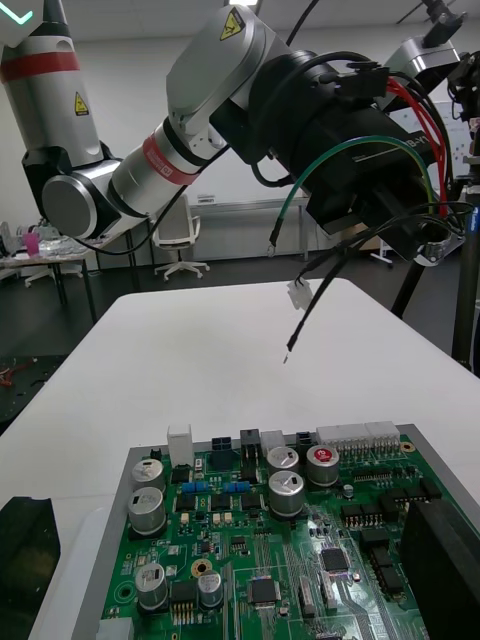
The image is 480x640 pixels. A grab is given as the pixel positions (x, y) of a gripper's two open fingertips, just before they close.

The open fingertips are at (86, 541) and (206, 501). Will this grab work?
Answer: Yes

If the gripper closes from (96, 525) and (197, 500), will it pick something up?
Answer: Yes

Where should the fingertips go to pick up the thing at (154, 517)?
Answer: [[108, 530], [186, 506]]

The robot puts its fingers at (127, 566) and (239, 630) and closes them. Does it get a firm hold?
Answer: Yes

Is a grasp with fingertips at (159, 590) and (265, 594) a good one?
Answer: No

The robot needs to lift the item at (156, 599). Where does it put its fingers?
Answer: [[174, 633], [179, 559]]

